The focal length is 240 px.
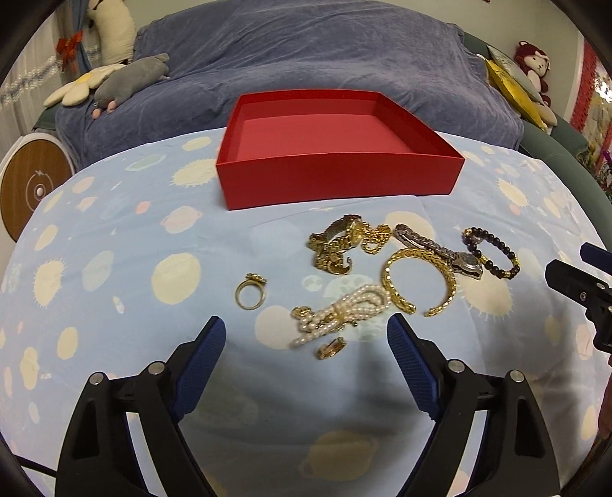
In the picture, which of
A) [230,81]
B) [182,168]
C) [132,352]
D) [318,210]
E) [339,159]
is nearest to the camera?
[132,352]

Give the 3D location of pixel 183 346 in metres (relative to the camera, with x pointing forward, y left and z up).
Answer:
(0.082, 0.050, -0.037)

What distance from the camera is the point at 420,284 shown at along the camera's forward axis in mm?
162

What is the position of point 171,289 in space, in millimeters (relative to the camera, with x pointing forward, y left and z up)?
(155, 101, -24)

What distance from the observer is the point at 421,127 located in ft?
0.807

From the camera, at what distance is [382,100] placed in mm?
322

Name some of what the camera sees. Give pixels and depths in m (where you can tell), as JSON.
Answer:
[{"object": "pearl bracelet", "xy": [337, 314]}, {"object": "planet-print counter", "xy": [114, 268], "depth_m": 0.164}, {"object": "empty red box", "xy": [337, 184], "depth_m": 0.201}]

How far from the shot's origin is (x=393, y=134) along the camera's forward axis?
31.7 cm

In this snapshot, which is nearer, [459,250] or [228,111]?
[459,250]

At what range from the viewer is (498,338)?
0.130m

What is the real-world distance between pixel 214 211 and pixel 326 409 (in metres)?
0.184

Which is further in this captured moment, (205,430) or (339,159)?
(339,159)

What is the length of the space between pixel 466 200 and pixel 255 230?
0.773ft

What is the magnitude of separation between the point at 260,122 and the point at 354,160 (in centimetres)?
23.1

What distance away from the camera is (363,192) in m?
0.214

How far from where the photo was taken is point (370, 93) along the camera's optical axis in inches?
12.98

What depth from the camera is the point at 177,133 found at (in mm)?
684

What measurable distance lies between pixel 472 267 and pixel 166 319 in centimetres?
23.7
